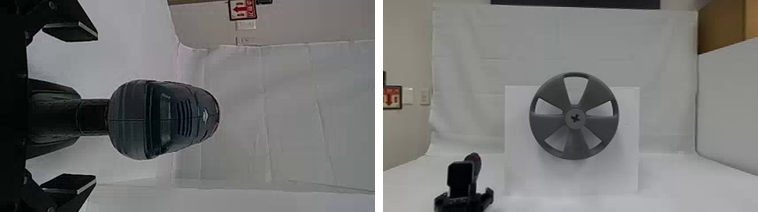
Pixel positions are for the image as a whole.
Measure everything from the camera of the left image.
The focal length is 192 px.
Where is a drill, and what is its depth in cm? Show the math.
Pixel: (164, 119)
Opposite edges: (163, 81), (163, 154)
Size in the image = 154 - 81 = 73 px
Physical size ≈ 3.9 cm
Depth = focal length * physical size / size in the image = 192 * 3.9 / 73 = 10.3 cm
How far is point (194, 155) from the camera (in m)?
0.82
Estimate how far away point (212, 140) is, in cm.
83.2
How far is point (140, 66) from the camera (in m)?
0.48
